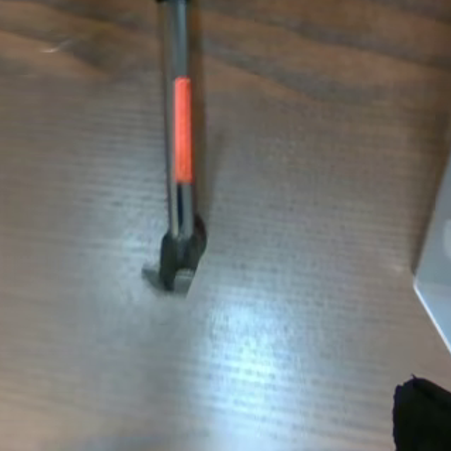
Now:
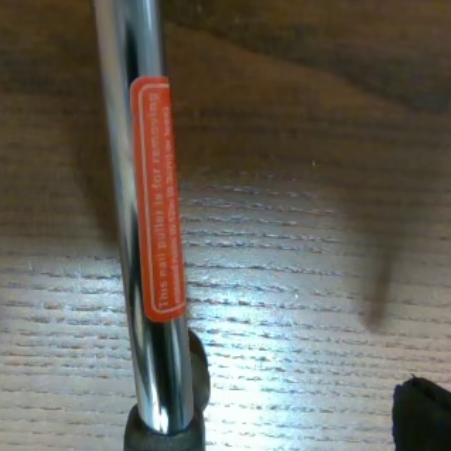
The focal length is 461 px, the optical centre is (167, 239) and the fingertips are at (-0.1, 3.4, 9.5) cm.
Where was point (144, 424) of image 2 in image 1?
[172, 233]
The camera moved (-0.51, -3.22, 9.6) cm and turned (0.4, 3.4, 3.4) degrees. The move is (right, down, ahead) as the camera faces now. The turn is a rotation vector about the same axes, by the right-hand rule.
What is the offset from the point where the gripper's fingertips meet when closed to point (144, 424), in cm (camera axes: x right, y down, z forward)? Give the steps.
In image 1: (172, 233)
Lens distortion: small
Corrected for the turn = (172, 233) rotated by (-0.4, -3.4, -3.4) degrees = (144, 237)
Disparity in y = 237 − 424 = -187 px
Pixels from centre = 237 − 239 = -2 px
Depth = (focal length × move down − pixels from centre × move ahead) / disparity = (461 × (-3.22) − (-2) × 9.6) / (-187) = (-1484.42 − (-19.2)) / (-187) = -1465.22 / (-187) = 7.8 cm
Right of the camera = (x − centre x) × depth / focal length = (144 − 167) × 7.8 / 461 = -0.4 cm
Down from the camera = (y − centre y) × depth / focal length = (424 − 239) × 7.8 / 461 = 3.1 cm
From the fingertips = (right, down, depth) − fingertips = (-0.4, 3.1, 7.8) − (-0.1, 3.4, 9.5) = (-0.3, -0.3, -1.7) cm
Would the fingertips close on that exact spot? yes
